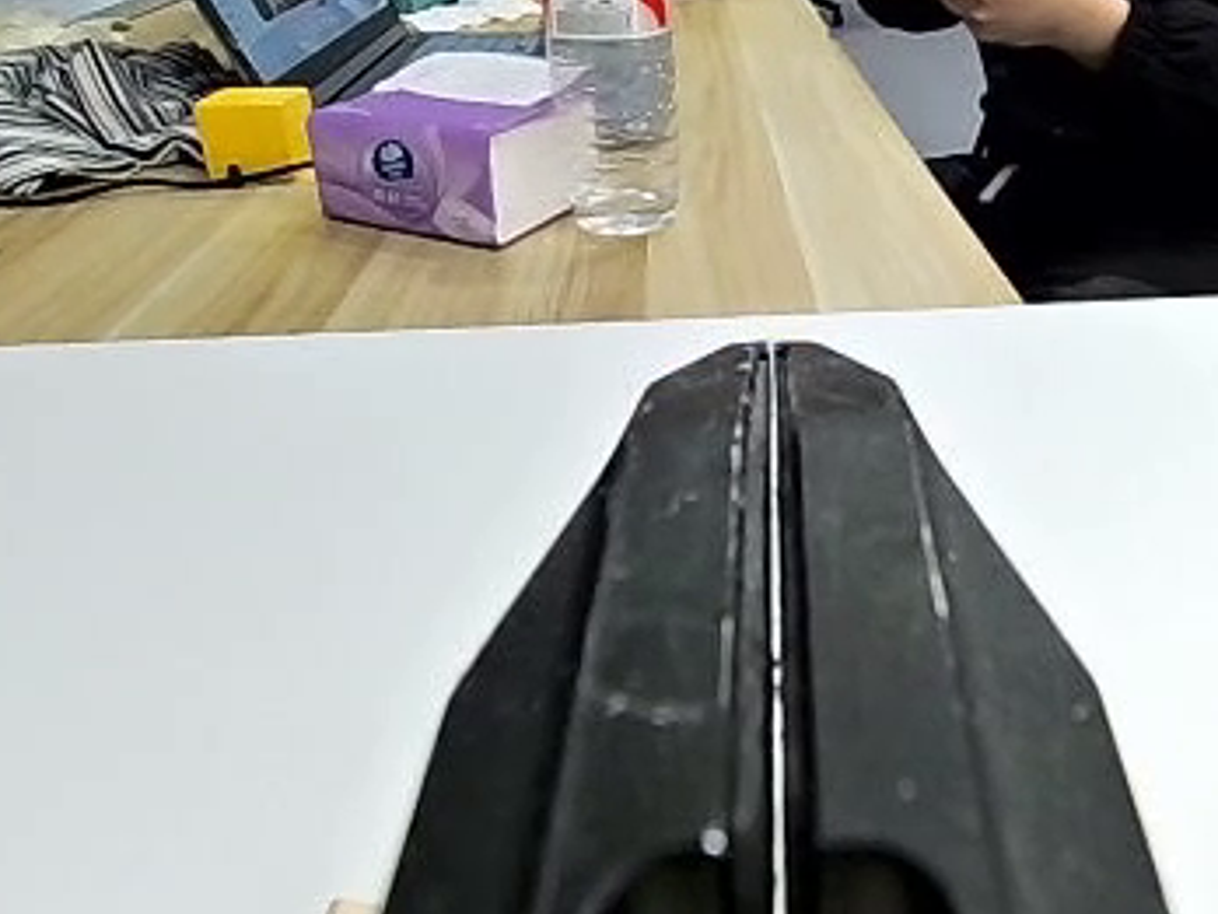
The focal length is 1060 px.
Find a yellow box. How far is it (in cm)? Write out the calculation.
Location: (253, 127)
Opposite edges: (253, 89), (253, 176)
Size in the image = 176 − 89 = 87 px
True size ≈ 5.3 cm
Depth = focal length × true size ÷ size in the image = 1060 × 5.3 ÷ 87 = 64.6 cm
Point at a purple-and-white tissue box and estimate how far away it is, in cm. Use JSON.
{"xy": [449, 141], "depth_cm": 54.0}
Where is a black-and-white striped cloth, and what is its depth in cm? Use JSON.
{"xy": [19, 110], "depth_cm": 68.8}
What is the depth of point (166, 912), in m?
0.209
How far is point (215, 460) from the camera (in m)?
0.356
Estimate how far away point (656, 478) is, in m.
0.072
